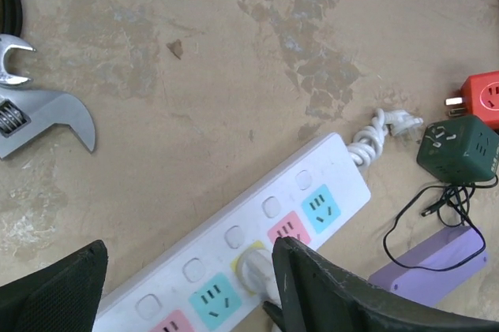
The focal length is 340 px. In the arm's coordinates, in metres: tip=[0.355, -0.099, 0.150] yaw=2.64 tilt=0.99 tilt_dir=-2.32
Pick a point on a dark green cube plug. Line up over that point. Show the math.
Dark green cube plug: pixel (460, 144)
Where the gripper would land: (142, 232)
Offset right in the image ≈ 0.327 m
Offset up in the image ≈ 0.094 m
Image right, in the arm's axes = (cos(yaw), sin(yaw)) = (cos(2.64), sin(2.64)) = (-0.877, 0.481)
Image up, in the arm's axes = (-sin(yaw), cos(yaw)) = (-0.481, -0.877)
Move = offset right * image right + offset up * image up = 0.327 * (-0.877, 0.481) + 0.094 * (-0.481, -0.877) = (-0.332, 0.075) m
Target = tip + move = (0.355, -0.099) + (-0.332, 0.075) = (0.023, -0.024) m
Length of the move = sqrt((-0.332)^2 + 0.075^2) = 0.340 m
Lined up before the move (within 0.02 m)? 0.340 >= 0.02, so no
